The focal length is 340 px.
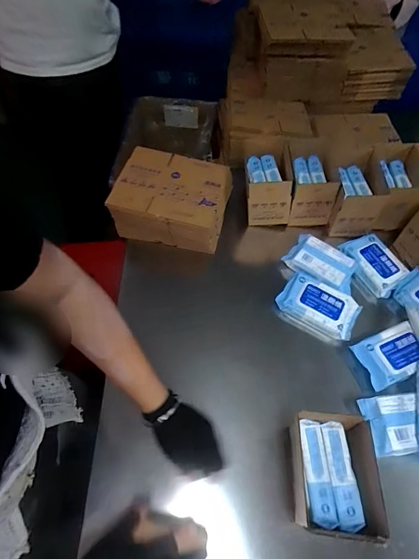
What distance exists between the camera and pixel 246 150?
106.9 cm

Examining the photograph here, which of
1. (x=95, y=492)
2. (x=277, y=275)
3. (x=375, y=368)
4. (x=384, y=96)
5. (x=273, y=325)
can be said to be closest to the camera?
(x=95, y=492)

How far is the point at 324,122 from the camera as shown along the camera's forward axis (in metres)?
1.149

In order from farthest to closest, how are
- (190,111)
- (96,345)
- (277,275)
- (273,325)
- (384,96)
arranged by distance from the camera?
1. (190,111)
2. (384,96)
3. (277,275)
4. (273,325)
5. (96,345)

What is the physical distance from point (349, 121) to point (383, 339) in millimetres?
798

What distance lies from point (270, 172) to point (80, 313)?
638mm

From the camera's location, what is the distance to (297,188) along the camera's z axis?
0.805m

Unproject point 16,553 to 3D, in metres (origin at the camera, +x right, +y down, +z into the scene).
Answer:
(-0.260, 0.368, 0.462)

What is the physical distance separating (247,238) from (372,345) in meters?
0.433

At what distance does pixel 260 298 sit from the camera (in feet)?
2.845

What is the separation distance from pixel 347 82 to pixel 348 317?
78.0 cm

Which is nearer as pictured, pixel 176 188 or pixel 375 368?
pixel 375 368

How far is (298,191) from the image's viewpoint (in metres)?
0.821

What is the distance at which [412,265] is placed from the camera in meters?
0.890

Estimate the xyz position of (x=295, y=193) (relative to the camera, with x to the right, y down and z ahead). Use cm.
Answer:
(20.4, -20.6, 81.9)

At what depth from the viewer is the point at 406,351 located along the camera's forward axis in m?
0.734

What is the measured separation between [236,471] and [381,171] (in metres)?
0.799

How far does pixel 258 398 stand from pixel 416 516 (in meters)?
0.338

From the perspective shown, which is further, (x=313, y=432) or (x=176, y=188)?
(x=176, y=188)

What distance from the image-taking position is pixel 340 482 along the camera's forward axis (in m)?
0.528

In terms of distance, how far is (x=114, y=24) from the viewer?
111.5cm

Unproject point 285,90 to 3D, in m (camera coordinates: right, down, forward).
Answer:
(0.247, -0.612, 1.115)

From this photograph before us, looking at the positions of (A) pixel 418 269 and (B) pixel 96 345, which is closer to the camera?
(B) pixel 96 345
